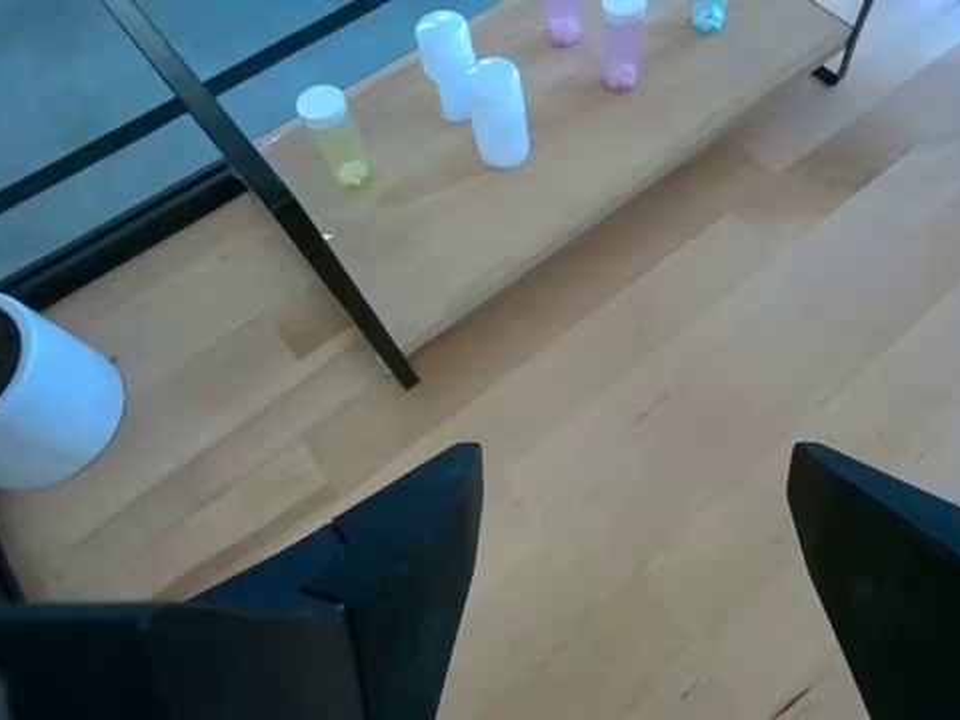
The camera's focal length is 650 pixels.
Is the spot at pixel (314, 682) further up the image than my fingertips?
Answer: No
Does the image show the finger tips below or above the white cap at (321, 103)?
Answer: Below
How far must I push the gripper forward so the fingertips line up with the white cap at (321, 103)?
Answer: 29.7 centimeters
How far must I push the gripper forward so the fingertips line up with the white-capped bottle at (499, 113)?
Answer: 30.9 centimeters
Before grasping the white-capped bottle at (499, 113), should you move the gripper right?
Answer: No
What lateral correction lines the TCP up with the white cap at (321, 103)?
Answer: 15.5 centimeters to the left
